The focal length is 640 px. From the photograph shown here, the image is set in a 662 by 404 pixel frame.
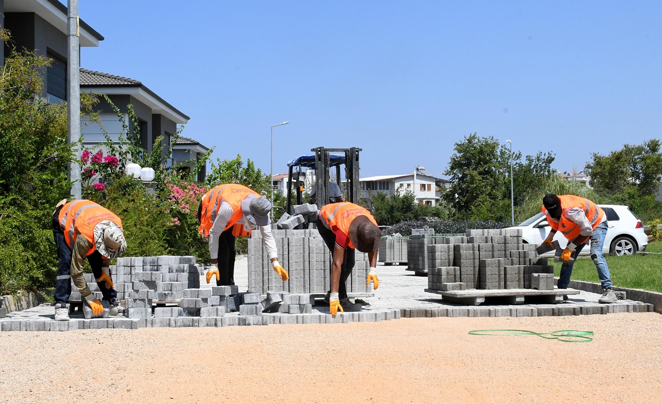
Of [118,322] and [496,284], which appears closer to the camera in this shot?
[118,322]

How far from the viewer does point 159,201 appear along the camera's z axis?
57.9 feet

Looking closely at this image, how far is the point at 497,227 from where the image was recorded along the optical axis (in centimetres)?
2814

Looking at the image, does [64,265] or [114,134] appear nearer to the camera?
[64,265]

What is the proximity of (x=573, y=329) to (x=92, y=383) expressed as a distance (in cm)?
559

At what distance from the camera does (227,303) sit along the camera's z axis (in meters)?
8.91

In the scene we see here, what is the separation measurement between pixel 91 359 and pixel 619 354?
5.01 meters

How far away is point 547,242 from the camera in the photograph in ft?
34.2

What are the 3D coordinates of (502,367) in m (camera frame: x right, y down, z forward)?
(1.47, 1.42, 5.50)

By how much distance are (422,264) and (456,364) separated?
37.9ft

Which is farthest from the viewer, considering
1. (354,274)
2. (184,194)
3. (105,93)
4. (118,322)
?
(105,93)

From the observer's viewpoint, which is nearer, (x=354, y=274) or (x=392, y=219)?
(x=354, y=274)

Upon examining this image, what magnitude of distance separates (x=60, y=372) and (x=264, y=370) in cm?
174

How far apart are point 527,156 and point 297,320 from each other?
50.9m

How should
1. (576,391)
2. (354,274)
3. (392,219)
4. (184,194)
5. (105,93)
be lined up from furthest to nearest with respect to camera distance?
(392,219) → (105,93) → (184,194) → (354,274) → (576,391)

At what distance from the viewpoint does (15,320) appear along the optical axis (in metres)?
7.98

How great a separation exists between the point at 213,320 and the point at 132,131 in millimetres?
18076

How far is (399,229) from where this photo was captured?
28.3m

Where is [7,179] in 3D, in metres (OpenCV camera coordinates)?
(-5.04, -0.35, 10.02)

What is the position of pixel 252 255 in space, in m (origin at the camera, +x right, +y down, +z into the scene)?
(-1.26, 0.86, 10.33)

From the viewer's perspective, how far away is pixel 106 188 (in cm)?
1421

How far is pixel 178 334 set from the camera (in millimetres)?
7543

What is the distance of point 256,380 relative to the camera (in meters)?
5.04
